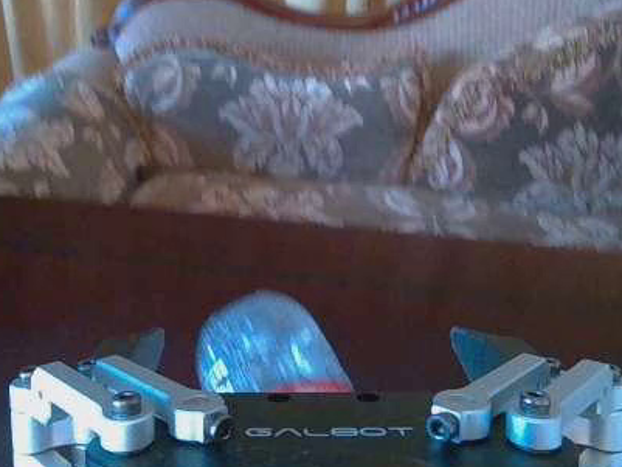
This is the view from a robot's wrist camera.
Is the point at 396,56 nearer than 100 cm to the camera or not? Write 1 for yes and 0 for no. 0
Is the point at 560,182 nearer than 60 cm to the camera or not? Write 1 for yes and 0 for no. 0
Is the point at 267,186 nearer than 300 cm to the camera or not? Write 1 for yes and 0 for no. 1
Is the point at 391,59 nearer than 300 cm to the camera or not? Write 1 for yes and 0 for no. 1
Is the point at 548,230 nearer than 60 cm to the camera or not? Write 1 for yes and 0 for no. 0
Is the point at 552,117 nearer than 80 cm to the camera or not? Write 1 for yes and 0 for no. 0
